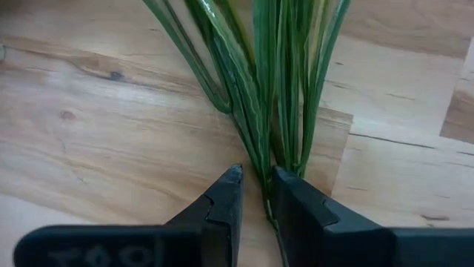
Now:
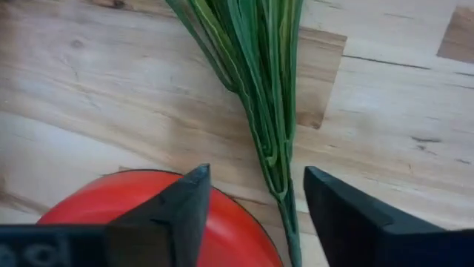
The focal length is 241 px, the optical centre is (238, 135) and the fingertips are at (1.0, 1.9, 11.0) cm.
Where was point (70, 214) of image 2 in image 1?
out of view
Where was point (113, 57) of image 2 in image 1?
[107, 129]
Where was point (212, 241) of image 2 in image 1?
out of view
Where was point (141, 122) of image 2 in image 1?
[133, 198]
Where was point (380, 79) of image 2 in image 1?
[387, 157]
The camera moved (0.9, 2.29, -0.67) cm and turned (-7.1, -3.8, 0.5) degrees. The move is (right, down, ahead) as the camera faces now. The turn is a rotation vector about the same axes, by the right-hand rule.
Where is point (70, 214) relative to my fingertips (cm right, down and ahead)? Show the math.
Match in image 1: out of view, so can't triangulate
Depth by eye ≈ 12.0 cm
Right of the camera ≈ -8.5 cm
Down from the camera ≈ 4.0 cm
From the fingertips = (right, down, depth) − fingertips = (-8.5, 4.0, 12.0) − (1.0, 1.9, 11.0) = (-9.5, 2.1, 1.0) cm
Between the fingers? no
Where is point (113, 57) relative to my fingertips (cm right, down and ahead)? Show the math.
Match in image 1: (107, 129)
Lens distortion: small
Corrected for the turn = (107, 129) rotated by (7.1, 3.8, -0.5) degrees = (126, 101)
Shift in y = 101 − 57 = 44 px
Pixels from centre = 101 − 135 = -34 px
Depth = (focal length × move down − pixels from centre × move ahead) / shift = (241 × 2.29 − (-34) × (-0.67)) / 44 = (551.89 − 22.78) / 44 = 529.11 / 44 = 12.0 cm
Right of the camera = (x − centre x) × depth / focal length = (113 − 238) × 12.0 / 241 = -6.2 cm
Down from the camera = (y − centre y) × depth / focal length = (57 − 135) × 12.0 / 241 = -3.9 cm
From the fingertips = (right, down, depth) − fingertips = (-6.2, -3.9, 12.0) − (1.0, 1.9, 11.0) = (-7.2, -5.8, 1.0) cm
Between the fingers? no
